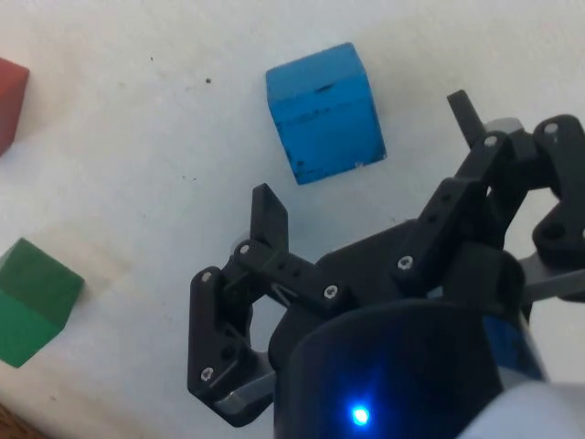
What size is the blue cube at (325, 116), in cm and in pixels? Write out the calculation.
Real span ≈ 6.6 cm
Opposite edges: (306, 57), (344, 171)
Span in pixels = √((344 - 306)² + (171 - 57)²) = 120 px
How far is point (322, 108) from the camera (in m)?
0.268
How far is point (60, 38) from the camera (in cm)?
29.7
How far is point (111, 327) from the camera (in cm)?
40.7
